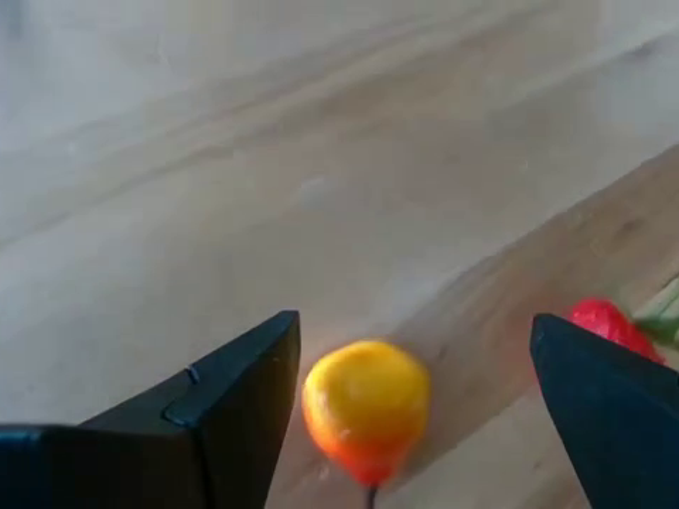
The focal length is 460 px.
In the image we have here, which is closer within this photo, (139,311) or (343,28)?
(139,311)

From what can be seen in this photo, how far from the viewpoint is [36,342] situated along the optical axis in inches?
4.53

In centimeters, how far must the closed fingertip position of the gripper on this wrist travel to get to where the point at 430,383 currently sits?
3.4

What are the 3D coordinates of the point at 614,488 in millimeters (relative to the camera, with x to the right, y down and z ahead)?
(45, 39, 72)

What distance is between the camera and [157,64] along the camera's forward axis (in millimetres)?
134

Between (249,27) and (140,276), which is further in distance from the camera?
(249,27)

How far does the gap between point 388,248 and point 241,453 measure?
0.08m

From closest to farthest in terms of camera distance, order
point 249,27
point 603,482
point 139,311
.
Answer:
point 603,482
point 139,311
point 249,27

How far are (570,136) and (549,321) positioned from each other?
0.10 meters

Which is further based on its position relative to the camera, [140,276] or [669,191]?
[669,191]

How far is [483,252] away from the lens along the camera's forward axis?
0.15m

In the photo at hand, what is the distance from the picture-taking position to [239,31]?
0.466ft

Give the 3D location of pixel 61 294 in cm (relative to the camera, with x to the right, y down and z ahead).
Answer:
(-6.9, 1.0, 11.8)

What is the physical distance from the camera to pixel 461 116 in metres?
0.15

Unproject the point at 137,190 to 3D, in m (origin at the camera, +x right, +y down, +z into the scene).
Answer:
(-0.054, -0.017, 0.127)

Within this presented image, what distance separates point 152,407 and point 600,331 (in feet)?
0.39

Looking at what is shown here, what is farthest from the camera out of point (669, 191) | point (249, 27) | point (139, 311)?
point (669, 191)

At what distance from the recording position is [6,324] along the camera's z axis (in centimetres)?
11.4

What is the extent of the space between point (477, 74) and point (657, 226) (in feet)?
0.30

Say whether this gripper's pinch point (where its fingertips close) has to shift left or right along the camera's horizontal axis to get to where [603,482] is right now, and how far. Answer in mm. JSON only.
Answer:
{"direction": "right", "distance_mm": 27}

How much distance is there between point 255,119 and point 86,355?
0.08 m

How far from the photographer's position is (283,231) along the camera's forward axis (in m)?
0.13

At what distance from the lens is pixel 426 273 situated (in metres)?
0.14

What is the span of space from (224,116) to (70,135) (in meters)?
0.04

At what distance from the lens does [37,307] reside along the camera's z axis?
0.12m

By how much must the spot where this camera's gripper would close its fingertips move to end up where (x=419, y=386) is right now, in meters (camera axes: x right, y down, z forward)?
(0.003, 0.014, 0.009)

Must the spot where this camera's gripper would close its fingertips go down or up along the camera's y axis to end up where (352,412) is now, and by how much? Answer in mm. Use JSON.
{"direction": "down", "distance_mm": 18}
